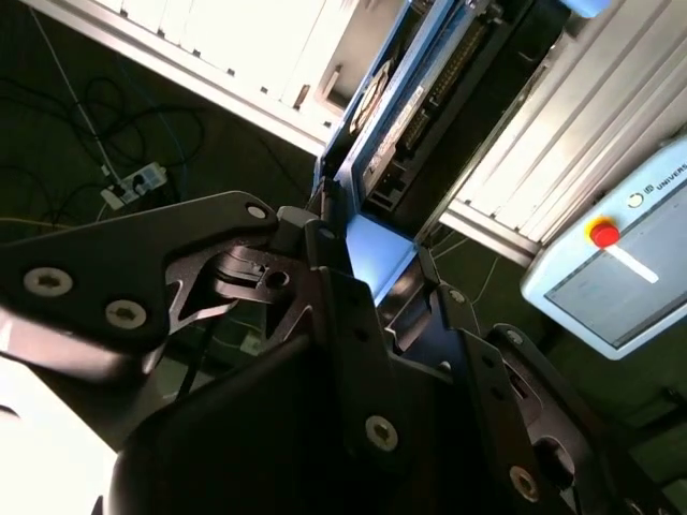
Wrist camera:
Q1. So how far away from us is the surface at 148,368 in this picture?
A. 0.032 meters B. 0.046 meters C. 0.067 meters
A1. C. 0.067 meters

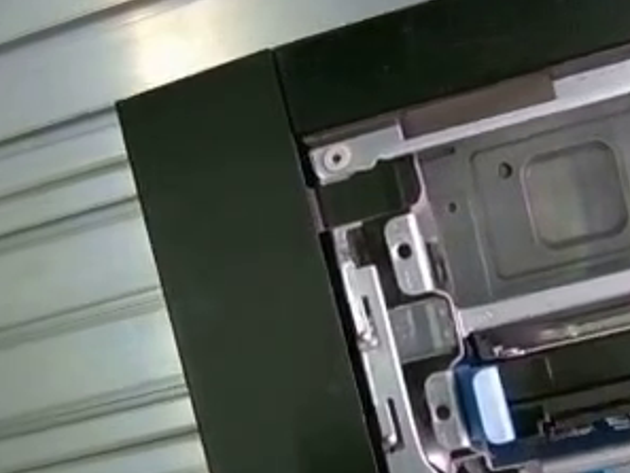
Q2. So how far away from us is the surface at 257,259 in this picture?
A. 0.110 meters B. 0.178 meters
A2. B. 0.178 meters

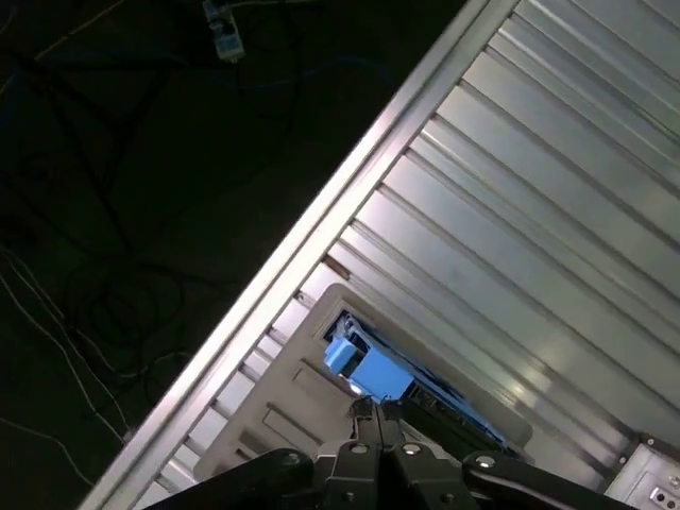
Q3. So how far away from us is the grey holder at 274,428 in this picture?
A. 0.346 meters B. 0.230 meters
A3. A. 0.346 meters

